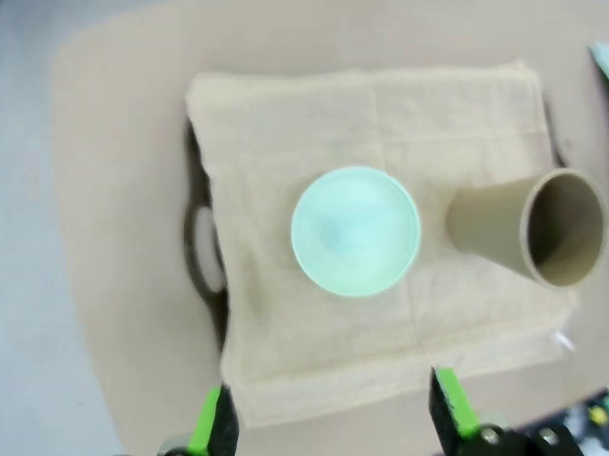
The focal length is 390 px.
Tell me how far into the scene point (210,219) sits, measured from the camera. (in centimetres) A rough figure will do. About 39 centimetres.
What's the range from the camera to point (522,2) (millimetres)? About 390 millimetres.
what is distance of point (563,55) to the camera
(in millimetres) About 394 millimetres.
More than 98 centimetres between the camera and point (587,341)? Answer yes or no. No.
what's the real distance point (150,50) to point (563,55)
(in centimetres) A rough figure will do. About 50 centimetres.
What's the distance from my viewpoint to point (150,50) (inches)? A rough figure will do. About 15 inches.
